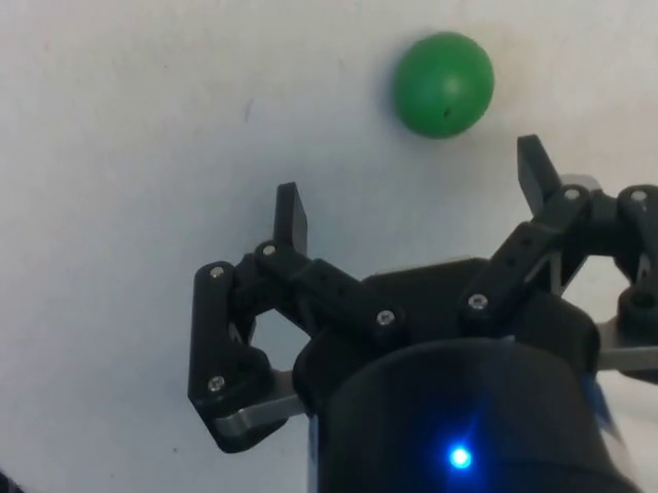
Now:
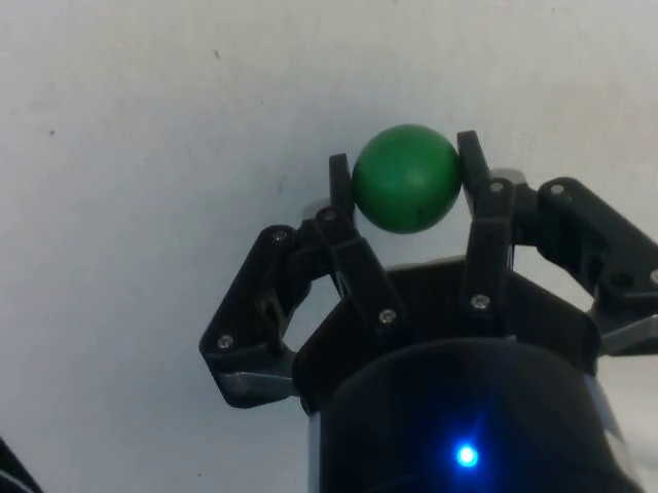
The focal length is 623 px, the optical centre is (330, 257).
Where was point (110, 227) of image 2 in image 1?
[41, 168]
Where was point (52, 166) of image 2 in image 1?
out of view
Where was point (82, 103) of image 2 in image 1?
out of view
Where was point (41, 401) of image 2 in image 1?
out of view
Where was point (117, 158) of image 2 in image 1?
[39, 79]
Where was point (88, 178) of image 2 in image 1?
[7, 106]
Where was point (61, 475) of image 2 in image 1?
[22, 449]
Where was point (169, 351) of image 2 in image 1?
[128, 314]
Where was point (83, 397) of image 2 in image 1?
[36, 367]
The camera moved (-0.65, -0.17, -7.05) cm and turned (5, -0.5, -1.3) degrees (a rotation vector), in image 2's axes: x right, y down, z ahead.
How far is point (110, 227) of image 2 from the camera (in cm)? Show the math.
Same point in image 1: (41, 168)
Lens distortion: small
Corrected for the turn = (41, 168) rotated by (-5, 0.5, 1.3) degrees = (52, 217)
Shift in x = 52 - 110 = -58 px
Pixels from centre = 52 - 330 = -278 px
Depth = (focal length * move right - pixels from centre * move ahead) / shift = (623 * (-0.65) - (-278) * (-7.05)) / (-58) = (-404.95 - 1959.9) / (-58) = -2364.85 / (-58) = 40.8 cm
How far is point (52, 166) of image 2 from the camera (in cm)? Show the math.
Same point in image 1: out of view, so can't triangulate
Estimated depth: about 38.6 cm
